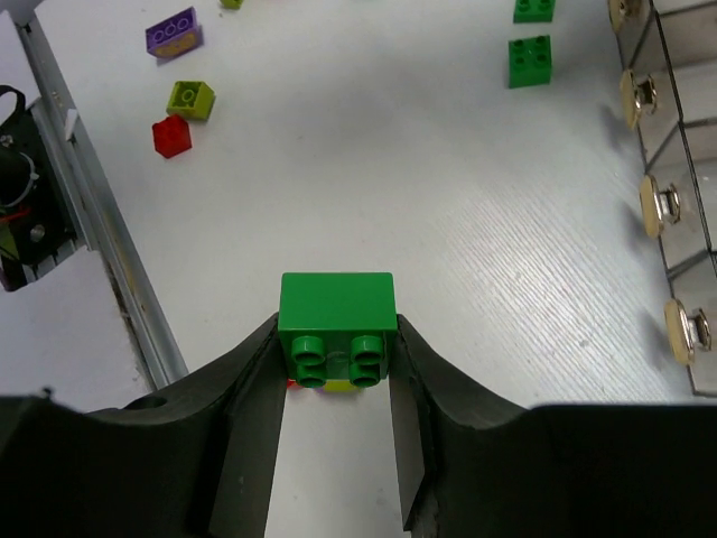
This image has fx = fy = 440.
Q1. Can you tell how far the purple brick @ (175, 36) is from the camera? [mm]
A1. 469 mm from the camera.

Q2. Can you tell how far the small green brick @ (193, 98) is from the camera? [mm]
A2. 446 mm from the camera.

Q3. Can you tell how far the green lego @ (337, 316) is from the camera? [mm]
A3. 122 mm from the camera.

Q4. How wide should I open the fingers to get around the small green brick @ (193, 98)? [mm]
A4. Just about 43 mm.

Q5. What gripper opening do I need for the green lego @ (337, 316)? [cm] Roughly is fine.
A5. 3 cm

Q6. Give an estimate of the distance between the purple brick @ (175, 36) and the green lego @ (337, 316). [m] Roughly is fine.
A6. approx 0.48 m

